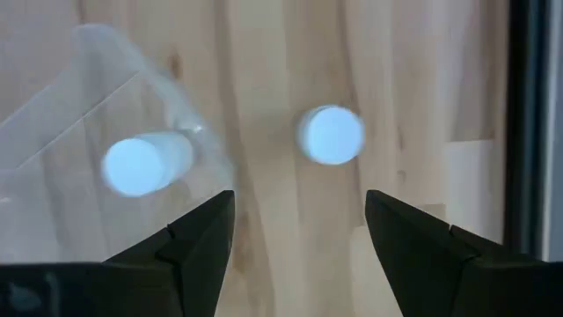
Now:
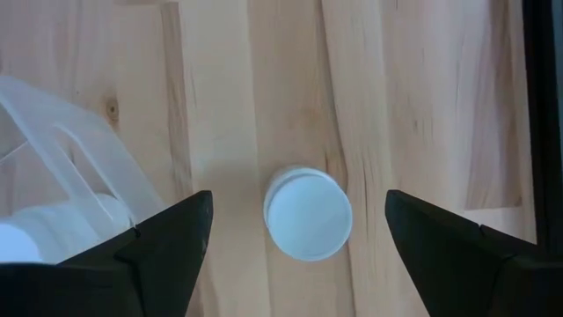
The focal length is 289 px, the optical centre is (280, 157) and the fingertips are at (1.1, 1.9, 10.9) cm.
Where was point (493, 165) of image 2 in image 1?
[474, 107]
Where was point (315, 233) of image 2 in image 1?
[337, 144]
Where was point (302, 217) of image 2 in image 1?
[327, 134]
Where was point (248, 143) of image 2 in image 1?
[281, 93]
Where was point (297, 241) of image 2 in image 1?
[325, 150]
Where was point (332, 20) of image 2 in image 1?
out of view
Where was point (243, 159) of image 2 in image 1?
[277, 105]
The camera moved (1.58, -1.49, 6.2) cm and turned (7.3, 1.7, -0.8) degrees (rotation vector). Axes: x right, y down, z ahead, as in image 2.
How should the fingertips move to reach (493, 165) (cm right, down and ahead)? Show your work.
In image 1: (474, 107)
Lens distortion: small
With the camera's turn undone = (474, 107) rotated by (-7.3, -1.7, 0.8) degrees = (460, 147)
Disparity in x = 460 - 493 = -33 px
Pixels from centre = 460 - 280 = 180 px
Depth = (focal length · move right - pixels from centre · move ahead) / disparity = (289 · 1.58 - 180 · 6.2) / (-33) = (456.62 - 1116) / (-33) = -659.38 / (-33) = 20.0 cm
Right of the camera ≈ 15.0 cm
Down from the camera ≈ 0.6 cm
Offset = (right, down, depth) - fingertips = (15.0, 0.6, 20.0) - (1.1, 1.9, 10.9) = (13.9, -1.3, 9.1) cm
If I closed now, would that point be between the fingertips? no
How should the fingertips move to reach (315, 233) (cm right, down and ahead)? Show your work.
In image 1: (337, 144)
Lens distortion: small
With the camera's turn undone = (337, 144) rotated by (-7.3, -1.7, 0.8) degrees = (328, 182)
Disparity in y = 182 - 233 = -51 px
Pixels from centre = 182 - 157 = 25 px
Depth = (focal length · move down - pixels from centre · move ahead) / disparity = (289 · (-1.49) - 25 · 6.2) / (-51) = (-430.61 - 155) / (-51) = -585.61 / (-51) = 11.5 cm
Right of the camera = (x - centre x) · depth / focal length = (315 - 280) · 11.5 / 289 = 1.4 cm
Down from the camera = (y - centre y) · depth / focal length = (233 - 157) · 11.5 / 289 = 3.0 cm
Offset = (right, down, depth) - fingertips = (1.4, 3.0, 11.5) - (1.1, 1.9, 10.9) = (0.3, 1.1, 0.6) cm
If I closed now, would that point be between the fingertips? maybe
